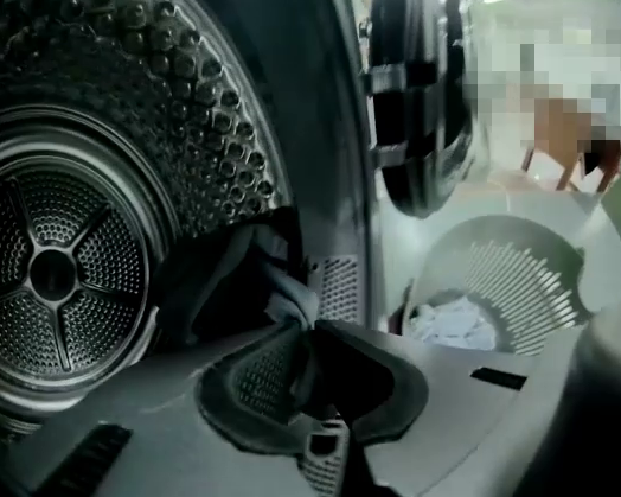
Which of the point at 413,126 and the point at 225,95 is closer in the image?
the point at 413,126

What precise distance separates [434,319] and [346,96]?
1.544 feet

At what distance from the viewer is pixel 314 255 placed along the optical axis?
0.20m

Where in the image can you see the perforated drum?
[49, 269]

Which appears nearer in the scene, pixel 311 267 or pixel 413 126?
pixel 413 126

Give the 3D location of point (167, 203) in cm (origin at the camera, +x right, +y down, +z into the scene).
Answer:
(-33.3, -10.1, 34.0)

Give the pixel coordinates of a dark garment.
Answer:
[230,276]

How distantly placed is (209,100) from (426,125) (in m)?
0.27

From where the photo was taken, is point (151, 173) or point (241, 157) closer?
point (241, 157)

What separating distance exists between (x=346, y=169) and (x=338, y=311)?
134 mm

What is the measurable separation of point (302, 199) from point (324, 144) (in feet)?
0.20

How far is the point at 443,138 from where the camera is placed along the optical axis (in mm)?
146

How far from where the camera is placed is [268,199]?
279mm

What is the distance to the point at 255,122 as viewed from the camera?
19.8 cm

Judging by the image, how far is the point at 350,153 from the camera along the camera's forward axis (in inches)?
5.18

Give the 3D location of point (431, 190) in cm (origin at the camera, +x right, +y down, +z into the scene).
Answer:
(15.8, -7.3, 20.1)

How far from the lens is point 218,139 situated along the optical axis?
8.96 inches

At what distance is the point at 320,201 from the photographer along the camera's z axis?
0.567ft

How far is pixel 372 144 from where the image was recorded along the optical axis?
0.14m
